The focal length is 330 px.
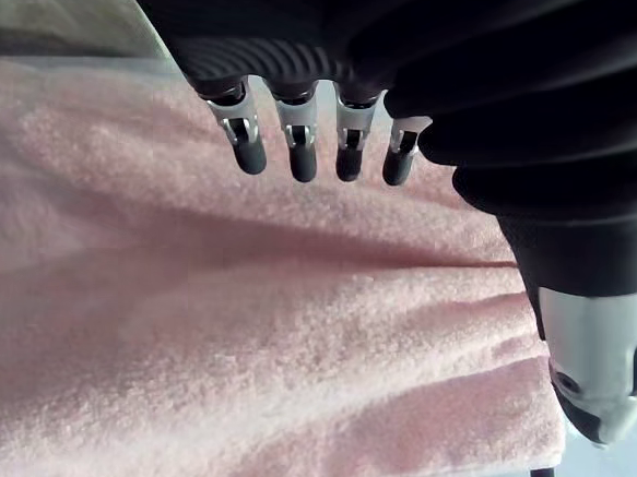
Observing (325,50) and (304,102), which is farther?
(304,102)

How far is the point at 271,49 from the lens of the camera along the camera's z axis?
0.249ft

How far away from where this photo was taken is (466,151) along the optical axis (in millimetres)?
59

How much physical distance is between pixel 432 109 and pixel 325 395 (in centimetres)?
13.5

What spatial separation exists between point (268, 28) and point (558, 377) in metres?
0.108

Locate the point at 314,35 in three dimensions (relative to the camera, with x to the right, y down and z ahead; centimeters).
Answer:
(-0.1, -4.1, 6.7)

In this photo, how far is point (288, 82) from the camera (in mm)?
92

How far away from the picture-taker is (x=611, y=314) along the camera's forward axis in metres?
0.060

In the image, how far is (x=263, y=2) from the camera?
0.061m

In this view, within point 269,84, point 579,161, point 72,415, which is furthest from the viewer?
point 72,415

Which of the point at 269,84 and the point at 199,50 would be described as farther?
the point at 269,84

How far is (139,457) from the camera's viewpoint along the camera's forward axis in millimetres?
140

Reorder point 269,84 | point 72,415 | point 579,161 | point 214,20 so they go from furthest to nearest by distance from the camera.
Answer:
point 72,415 → point 269,84 → point 214,20 → point 579,161

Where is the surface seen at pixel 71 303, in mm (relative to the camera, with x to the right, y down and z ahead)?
(-111, 30, 155)

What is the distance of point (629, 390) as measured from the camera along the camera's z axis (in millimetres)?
73

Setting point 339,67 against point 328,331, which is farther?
point 328,331

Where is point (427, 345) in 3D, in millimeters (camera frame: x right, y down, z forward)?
(53, 52, 155)

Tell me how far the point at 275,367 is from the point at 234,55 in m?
0.127

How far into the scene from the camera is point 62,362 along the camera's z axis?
13.9 cm

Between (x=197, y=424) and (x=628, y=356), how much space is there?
0.506 feet

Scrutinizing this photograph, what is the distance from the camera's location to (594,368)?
0.233 ft

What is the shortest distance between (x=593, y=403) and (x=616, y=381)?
0.036ft

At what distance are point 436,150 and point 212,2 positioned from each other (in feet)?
0.170
